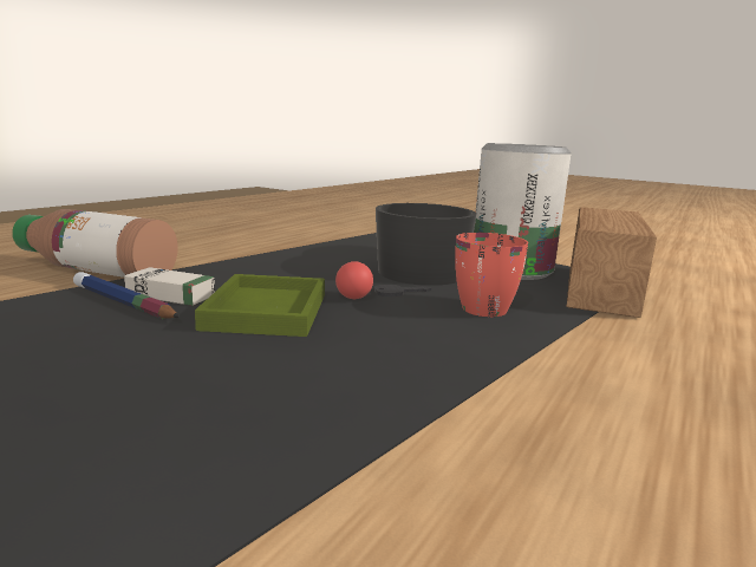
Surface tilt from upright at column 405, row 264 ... 5°
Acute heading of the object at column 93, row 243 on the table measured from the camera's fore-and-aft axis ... 71°
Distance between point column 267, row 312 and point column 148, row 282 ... 4 in
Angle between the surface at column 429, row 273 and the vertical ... 6°
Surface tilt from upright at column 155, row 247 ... 0°
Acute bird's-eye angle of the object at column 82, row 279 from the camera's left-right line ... 35°
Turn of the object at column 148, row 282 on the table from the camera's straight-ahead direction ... 72°
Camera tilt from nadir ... 73°
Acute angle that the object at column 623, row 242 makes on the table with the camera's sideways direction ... 70°
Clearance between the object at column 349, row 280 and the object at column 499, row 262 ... 2 in
